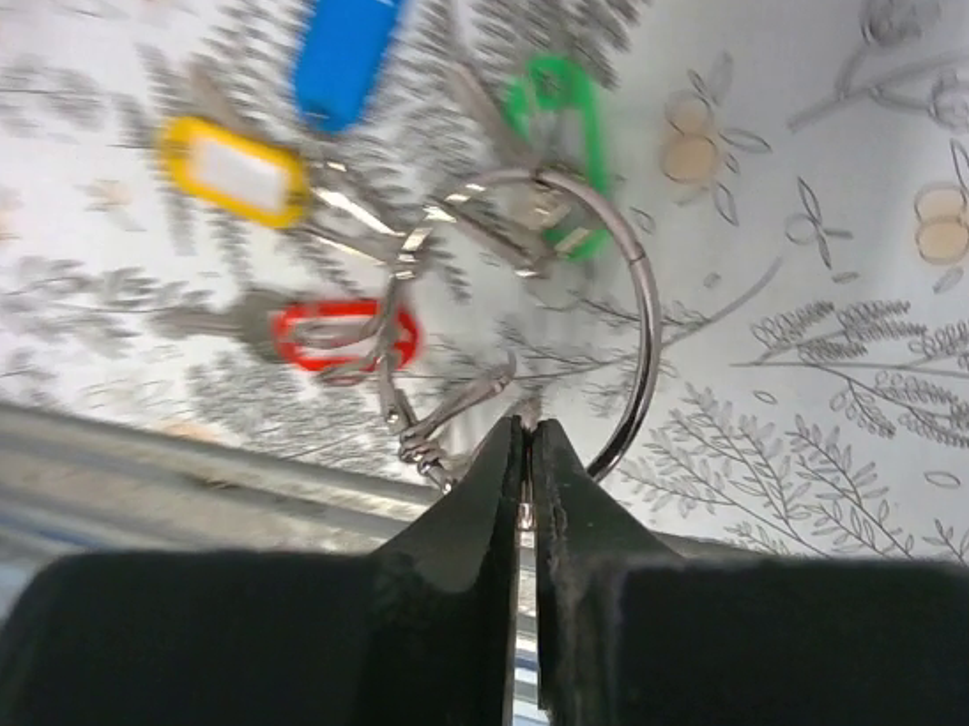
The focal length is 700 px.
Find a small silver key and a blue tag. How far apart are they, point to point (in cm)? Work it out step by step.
Small silver key: at (248, 320), depth: about 22.2 cm
Blue tag: at (354, 20), depth: about 16.8 cm
Offset in the image plane: about 8.6 cm
Depth offset = 22.2 - 16.8 = 5.4 cm
Straight-line distance = sqrt(offset in the image plane^2 + depth offset^2) = sqrt(8.6^2 + 5.4^2) = 10.2 cm
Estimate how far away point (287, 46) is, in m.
0.180
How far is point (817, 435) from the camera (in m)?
0.177
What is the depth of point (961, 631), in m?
0.032
